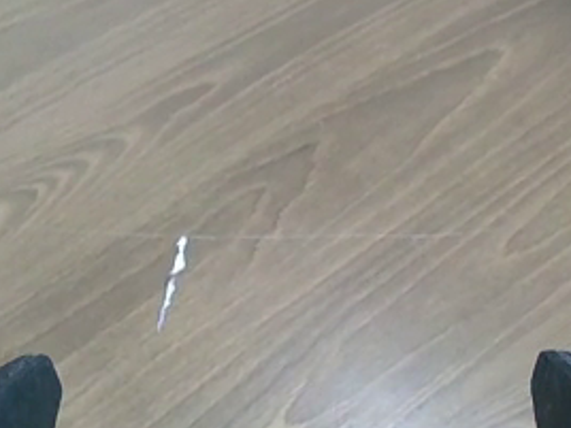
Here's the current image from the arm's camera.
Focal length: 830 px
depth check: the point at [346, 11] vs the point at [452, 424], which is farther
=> The point at [346, 11]
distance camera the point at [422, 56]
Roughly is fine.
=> 49 cm
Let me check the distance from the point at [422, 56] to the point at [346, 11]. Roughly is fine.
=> 5 cm
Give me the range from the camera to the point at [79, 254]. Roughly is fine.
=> 40 cm
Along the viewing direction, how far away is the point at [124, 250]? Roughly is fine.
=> 41 cm
